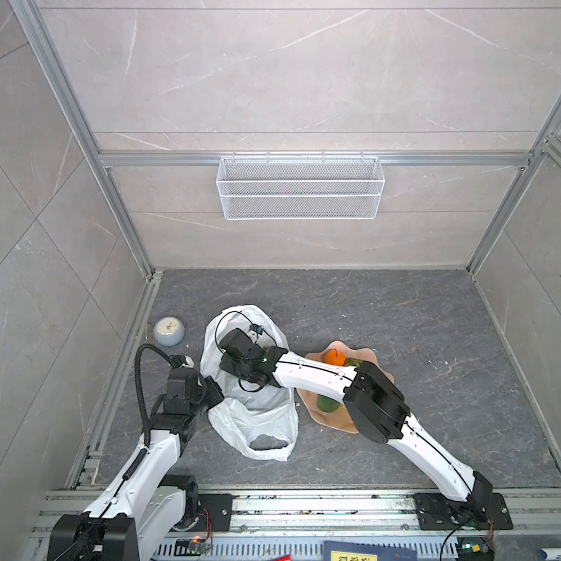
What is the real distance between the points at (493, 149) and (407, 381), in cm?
68.0
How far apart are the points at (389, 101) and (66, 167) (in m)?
0.803
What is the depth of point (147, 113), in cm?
85.9
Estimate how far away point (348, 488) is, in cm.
79.7
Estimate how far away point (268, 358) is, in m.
0.739
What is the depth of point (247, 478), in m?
0.798
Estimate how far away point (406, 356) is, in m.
1.007
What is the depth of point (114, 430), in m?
0.872
